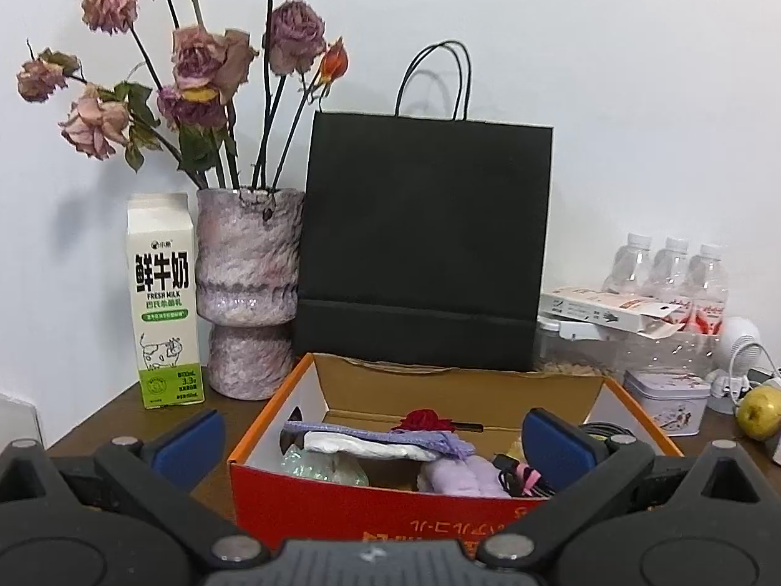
Order the tall black paper bag and the purple cloth at (447,444) by distance to the camera: which is closest?
[1] the tall black paper bag [2] the purple cloth
2
Between the cardboard box at (277,505) and the milk carton, which is nearer the lens?
[1] the milk carton [2] the cardboard box
2
How wide should I open the fingers to get around the tall black paper bag?
[1] 17 inches [2] 6 inches [3] 10 inches [4] 3 inches
3
Kindly provide the distance between the purple cloth at (447,444) and the cardboard box at (277,505).
[1] 3 inches [2] 5 inches
2
